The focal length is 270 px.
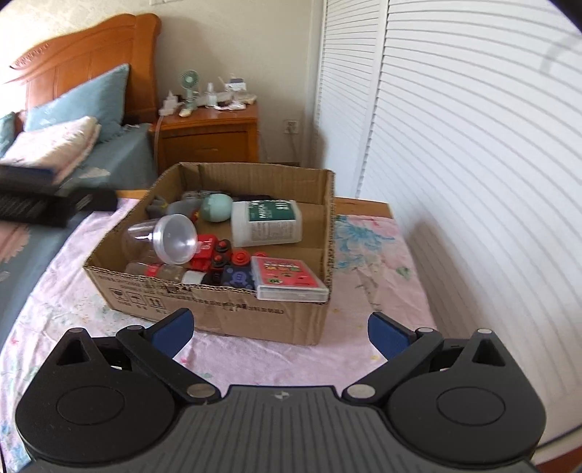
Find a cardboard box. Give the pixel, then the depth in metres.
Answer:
(233,309), 0.229 metres

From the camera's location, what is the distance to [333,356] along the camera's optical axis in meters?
0.254

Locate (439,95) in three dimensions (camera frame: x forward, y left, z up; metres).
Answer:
(0.375, -0.285, 0.279)

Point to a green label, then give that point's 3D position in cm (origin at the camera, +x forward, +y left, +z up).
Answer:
(273,210), at (32.4, 1.1, 4.6)

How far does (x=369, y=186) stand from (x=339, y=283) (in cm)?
50.2

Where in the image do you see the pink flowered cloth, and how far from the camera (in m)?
[364,262], 0.350 m

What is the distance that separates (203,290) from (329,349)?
13.9 cm

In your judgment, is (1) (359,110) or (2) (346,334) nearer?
(2) (346,334)

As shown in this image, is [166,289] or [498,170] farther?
[498,170]

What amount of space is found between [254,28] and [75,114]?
0.965m

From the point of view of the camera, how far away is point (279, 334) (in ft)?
0.807

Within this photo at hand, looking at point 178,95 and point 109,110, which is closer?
point 109,110

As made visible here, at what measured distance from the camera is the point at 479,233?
0.338 meters

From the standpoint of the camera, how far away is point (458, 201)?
1.253ft

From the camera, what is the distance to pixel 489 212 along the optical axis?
31.2 centimetres

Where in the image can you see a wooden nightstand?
[211,140]

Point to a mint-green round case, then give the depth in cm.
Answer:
(217, 207), 37.6 cm

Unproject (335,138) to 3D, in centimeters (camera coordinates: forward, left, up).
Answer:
(109.3, -22.6, 47.9)

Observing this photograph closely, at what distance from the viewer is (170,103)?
42.45 inches

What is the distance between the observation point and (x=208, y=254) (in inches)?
11.46

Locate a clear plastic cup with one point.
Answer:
[173, 238]

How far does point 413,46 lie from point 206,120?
854 mm

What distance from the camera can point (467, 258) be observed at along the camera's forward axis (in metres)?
0.368
